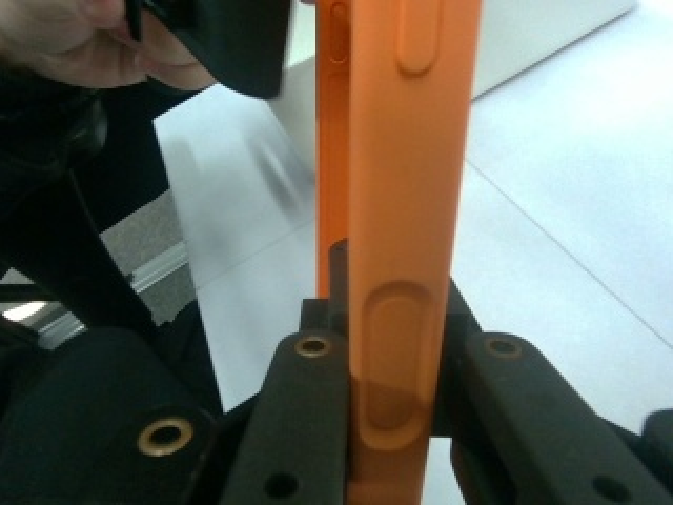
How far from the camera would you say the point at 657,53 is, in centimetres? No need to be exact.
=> 29 centimetres, roughly.
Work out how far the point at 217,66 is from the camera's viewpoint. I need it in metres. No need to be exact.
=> Close to 0.15 metres.
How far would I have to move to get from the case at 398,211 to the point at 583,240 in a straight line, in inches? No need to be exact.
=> Looks like 8 inches.
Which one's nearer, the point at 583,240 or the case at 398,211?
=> It's the case at 398,211.
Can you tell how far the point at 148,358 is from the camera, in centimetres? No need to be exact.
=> Roughly 32 centimetres from the viewpoint.
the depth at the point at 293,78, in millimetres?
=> 261 millimetres or so.
